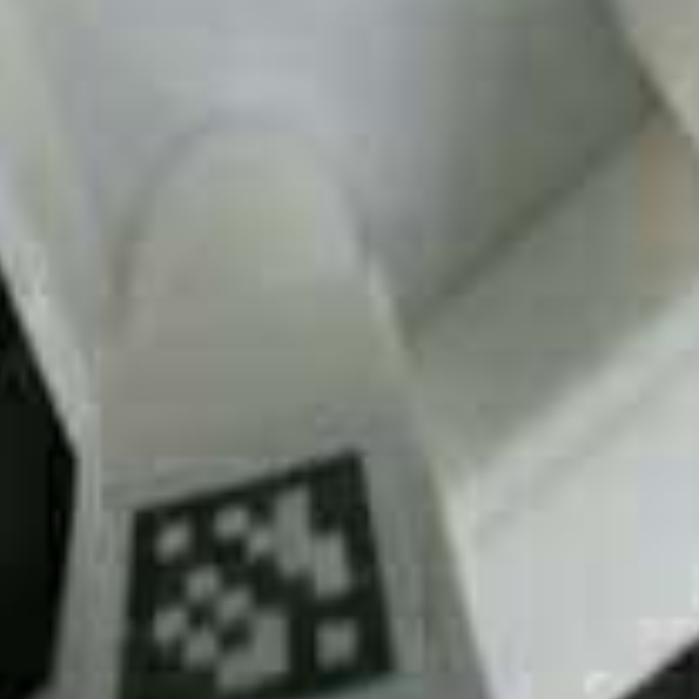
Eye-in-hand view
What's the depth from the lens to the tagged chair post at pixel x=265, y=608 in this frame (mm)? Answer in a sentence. The distance between the lens and the tagged chair post at pixel x=265, y=608 is 83mm.
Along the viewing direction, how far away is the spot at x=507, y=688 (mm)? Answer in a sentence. The spot at x=507, y=688 is at a depth of 134mm.
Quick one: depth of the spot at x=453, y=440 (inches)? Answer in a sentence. From the viewpoint of this photo, the spot at x=453, y=440 is 5.2in away.
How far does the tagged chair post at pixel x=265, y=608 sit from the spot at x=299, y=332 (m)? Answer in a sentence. The estimated distance from the tagged chair post at pixel x=265, y=608 to the spot at x=299, y=332 is 0.027m.
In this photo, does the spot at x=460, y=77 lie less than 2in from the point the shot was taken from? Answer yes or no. no
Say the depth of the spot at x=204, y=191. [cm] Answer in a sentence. From where the picture was taken, the spot at x=204, y=191 is about 13.2cm away.
